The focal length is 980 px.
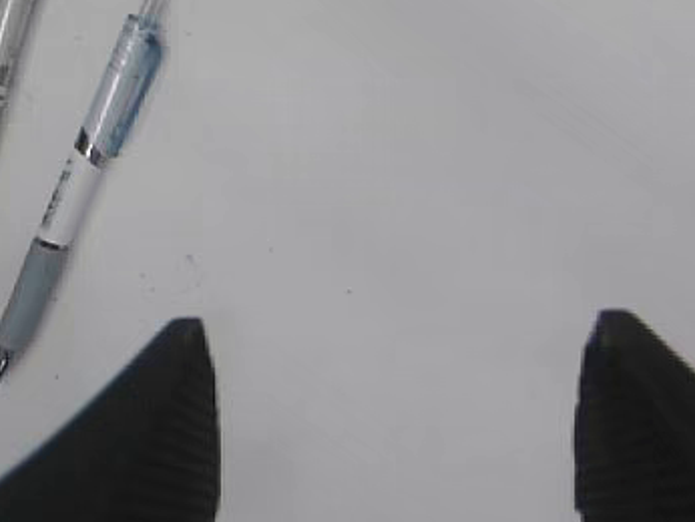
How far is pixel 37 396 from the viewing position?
0.372m

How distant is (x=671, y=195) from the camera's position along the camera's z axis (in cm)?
34.4

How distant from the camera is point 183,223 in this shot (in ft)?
1.174

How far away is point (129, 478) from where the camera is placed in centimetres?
9.0

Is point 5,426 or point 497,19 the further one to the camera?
point 5,426

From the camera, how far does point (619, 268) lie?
35.0 centimetres

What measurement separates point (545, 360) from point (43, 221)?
7.23 inches

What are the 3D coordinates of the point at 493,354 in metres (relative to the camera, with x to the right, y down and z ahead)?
(0.052, 0.033, 0.358)

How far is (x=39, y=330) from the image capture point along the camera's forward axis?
36.8 cm

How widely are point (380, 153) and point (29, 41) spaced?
13.1cm

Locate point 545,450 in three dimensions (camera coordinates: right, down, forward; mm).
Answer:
(71, 67, 363)

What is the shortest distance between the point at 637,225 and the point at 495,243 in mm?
51

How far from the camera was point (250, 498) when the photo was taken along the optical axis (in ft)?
1.224

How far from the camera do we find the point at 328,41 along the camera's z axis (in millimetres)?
344

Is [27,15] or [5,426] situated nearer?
[27,15]

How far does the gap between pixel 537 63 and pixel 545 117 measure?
1.9 centimetres

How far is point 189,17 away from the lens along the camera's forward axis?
0.346 meters

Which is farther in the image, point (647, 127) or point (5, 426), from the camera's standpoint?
point (5, 426)

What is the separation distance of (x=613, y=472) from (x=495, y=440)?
0.262 m

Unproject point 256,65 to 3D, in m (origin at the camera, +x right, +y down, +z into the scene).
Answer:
(-0.033, -0.069, 0.347)
